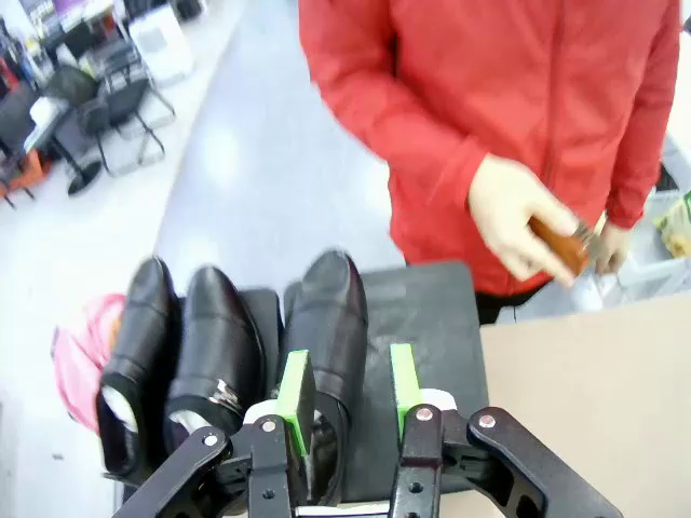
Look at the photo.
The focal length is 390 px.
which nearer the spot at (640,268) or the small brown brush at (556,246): the small brown brush at (556,246)
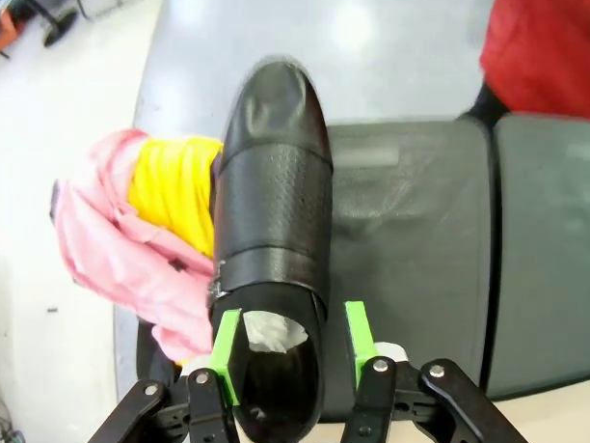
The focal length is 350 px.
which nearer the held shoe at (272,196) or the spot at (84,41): the held shoe at (272,196)
